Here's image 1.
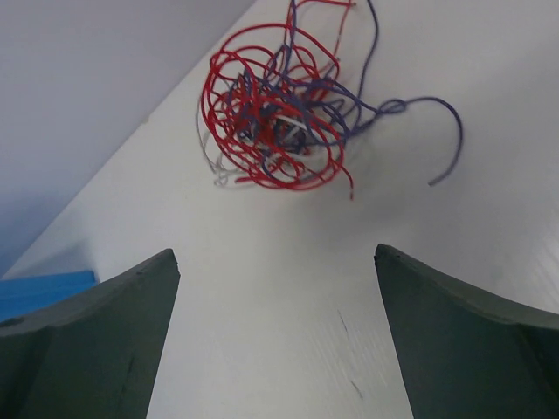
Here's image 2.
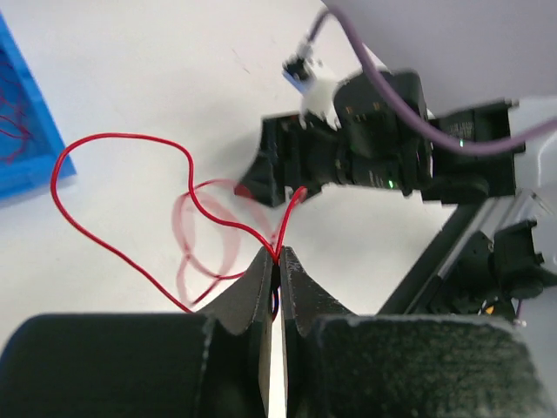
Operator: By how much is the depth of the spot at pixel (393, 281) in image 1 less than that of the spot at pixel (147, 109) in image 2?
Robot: 34.6 centimeters
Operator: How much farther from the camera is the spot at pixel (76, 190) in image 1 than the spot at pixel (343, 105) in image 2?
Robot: 14.6 centimeters
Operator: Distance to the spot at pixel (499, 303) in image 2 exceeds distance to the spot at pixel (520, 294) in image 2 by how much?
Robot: 9.7 centimeters
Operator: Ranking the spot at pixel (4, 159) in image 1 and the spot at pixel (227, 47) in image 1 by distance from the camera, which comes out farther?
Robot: the spot at pixel (4, 159) in image 1
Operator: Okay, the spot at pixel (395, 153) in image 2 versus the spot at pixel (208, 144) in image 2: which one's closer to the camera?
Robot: the spot at pixel (395, 153) in image 2
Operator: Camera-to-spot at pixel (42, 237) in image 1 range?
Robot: 48.4 centimeters
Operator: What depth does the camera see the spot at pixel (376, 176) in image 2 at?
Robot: 32.7 centimeters
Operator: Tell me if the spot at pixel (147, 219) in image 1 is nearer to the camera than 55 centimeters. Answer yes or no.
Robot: yes
